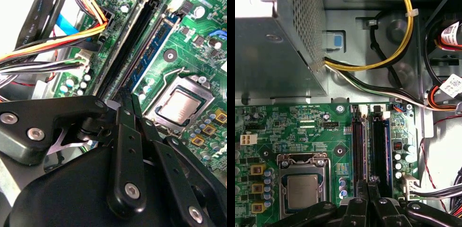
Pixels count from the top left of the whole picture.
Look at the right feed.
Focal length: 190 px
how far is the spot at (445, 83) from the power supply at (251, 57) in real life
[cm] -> around 12.0 cm
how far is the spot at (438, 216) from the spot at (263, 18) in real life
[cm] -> around 10.9 cm
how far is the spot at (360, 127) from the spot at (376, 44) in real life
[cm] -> around 9.5 cm
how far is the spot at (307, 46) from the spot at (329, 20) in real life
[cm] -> around 13.2 cm
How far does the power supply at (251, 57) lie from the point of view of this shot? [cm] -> around 8.7 cm
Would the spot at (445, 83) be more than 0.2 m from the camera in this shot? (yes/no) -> no
